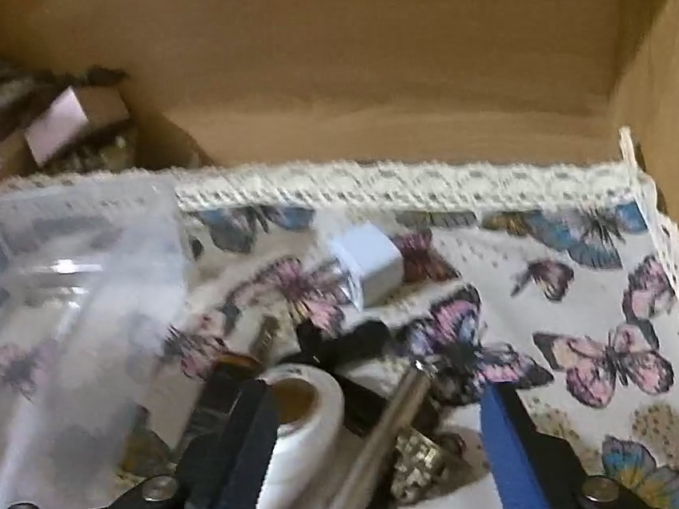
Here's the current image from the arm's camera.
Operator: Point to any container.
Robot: [14, 337]
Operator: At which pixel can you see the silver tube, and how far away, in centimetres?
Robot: [382, 449], 20.0 cm
